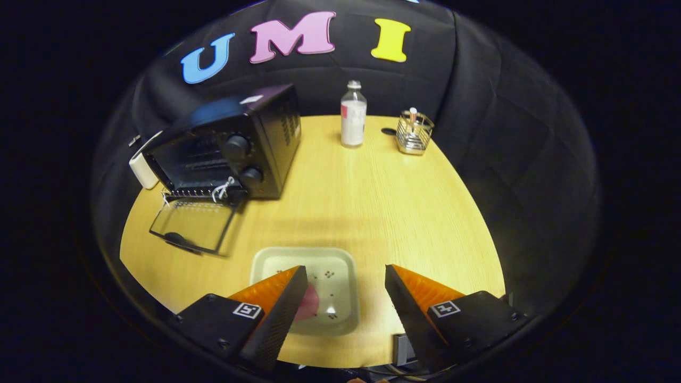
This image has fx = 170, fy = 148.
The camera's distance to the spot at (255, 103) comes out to 196 mm.
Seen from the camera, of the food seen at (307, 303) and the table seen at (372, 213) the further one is the table.
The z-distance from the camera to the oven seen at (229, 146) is 190 mm.
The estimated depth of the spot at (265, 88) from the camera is 285 mm.
